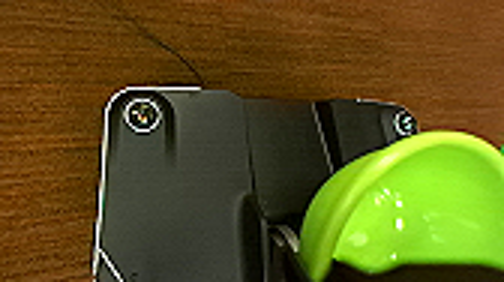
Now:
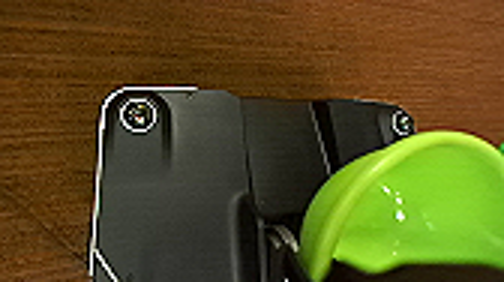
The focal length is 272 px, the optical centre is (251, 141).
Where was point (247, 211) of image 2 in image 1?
[250, 211]
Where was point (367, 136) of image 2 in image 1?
[370, 136]
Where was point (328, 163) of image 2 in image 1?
[331, 163]
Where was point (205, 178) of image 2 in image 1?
[208, 178]
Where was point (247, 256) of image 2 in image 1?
[250, 256]
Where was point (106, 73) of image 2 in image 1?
[109, 73]
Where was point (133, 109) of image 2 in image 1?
[136, 109]
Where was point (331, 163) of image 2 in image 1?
[334, 163]
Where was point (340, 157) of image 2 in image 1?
[343, 157]
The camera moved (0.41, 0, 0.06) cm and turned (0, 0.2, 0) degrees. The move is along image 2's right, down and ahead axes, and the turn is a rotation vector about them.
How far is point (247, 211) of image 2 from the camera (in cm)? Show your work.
In image 1: (250, 211)
Lens distortion: small
Without the rotation = (250, 211) rotated by (0, -0.2, 0) degrees = (249, 211)
Parallax in x = 249 - 247 = 2 px, too small to triangulate
Estimated depth ≈ 42.1 cm
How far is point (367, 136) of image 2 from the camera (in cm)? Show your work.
In image 1: (370, 136)
Lens distortion: small
Without the rotation = (370, 136) rotated by (0, -0.2, 0) degrees = (369, 136)
Parallax in x = 369 - 367 = 2 px, too small to triangulate
Estimated depth ≈ 58.4 cm
